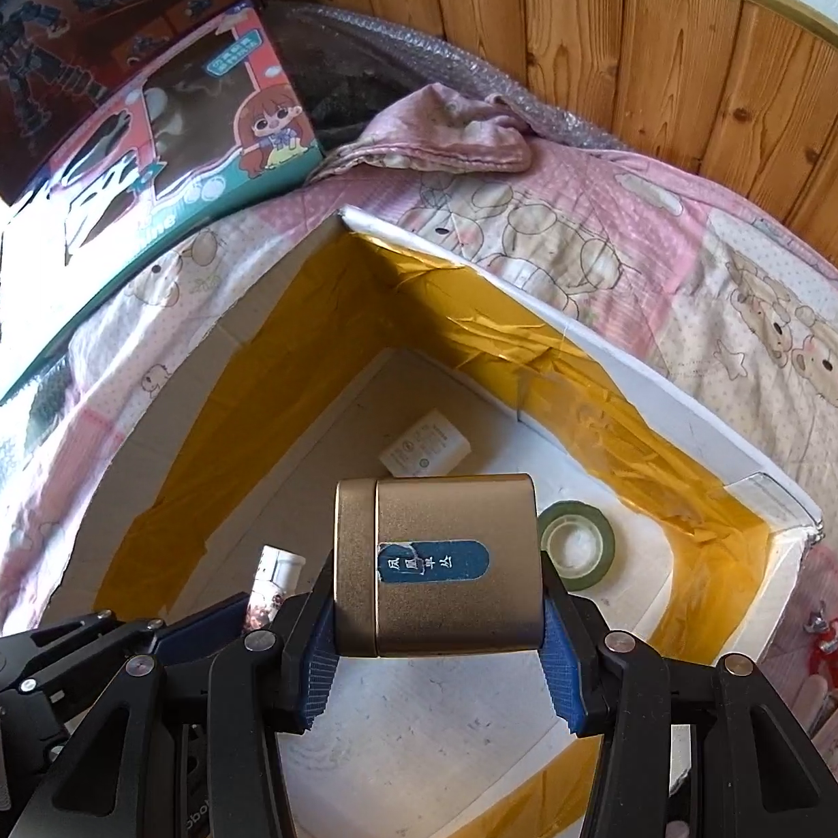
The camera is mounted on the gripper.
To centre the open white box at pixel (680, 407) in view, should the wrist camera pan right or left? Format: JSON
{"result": "right"}
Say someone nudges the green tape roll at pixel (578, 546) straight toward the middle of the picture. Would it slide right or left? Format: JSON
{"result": "left"}
